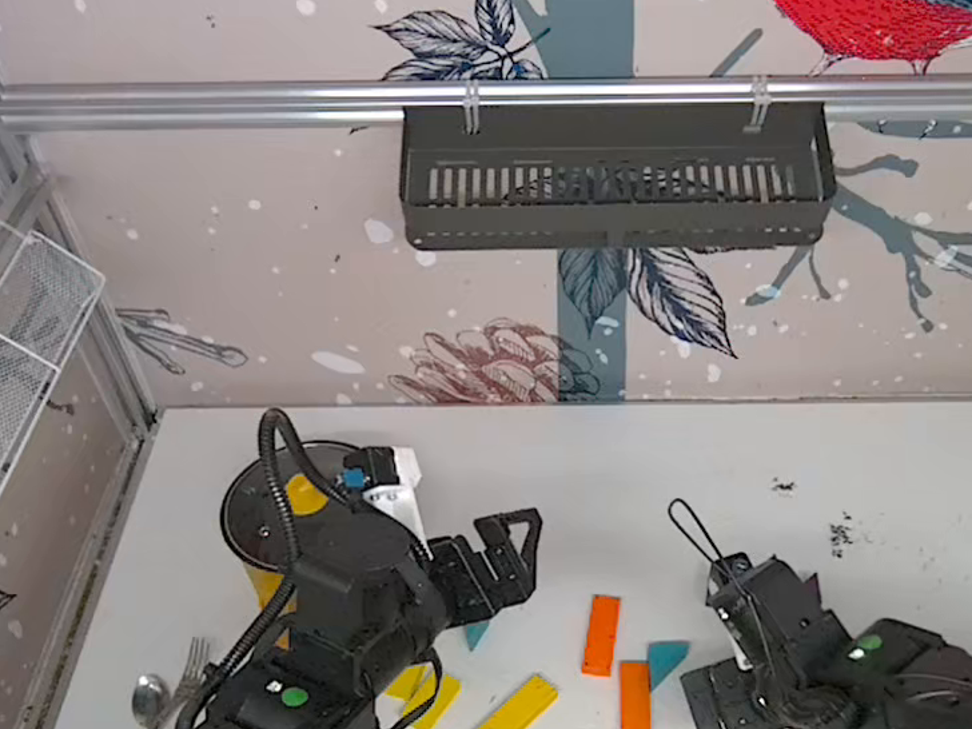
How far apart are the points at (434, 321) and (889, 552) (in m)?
0.597
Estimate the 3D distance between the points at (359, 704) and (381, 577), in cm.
8.6
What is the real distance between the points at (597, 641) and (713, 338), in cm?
42.8
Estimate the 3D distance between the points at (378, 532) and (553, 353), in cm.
65.4
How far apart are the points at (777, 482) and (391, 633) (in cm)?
66.3
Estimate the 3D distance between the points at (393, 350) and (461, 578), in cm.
58.9
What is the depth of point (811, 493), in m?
1.143
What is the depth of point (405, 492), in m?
0.705
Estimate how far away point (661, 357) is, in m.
1.225
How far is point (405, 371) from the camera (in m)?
1.239
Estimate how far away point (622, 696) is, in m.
0.960
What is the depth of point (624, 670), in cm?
97.9
